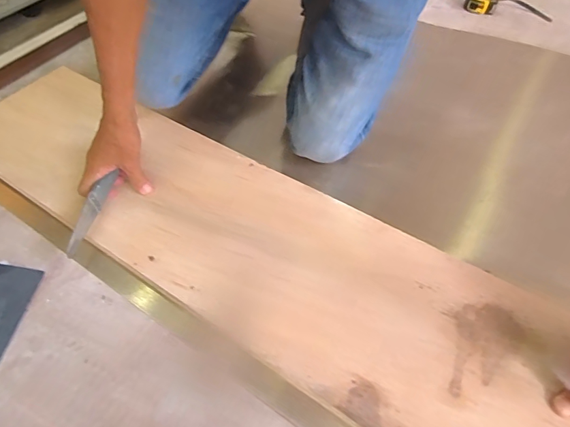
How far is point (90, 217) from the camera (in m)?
0.52
